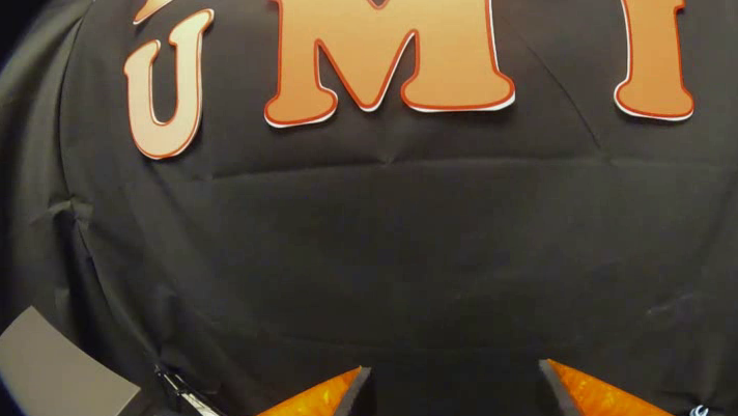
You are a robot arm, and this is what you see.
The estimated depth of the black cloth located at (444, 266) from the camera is 0.508 meters.
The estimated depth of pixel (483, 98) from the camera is 0.411 meters.
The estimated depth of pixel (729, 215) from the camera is 0.341 meters.
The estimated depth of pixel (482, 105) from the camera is 0.414 meters.
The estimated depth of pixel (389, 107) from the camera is 0.449 meters.
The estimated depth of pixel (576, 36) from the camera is 0.346 meters.
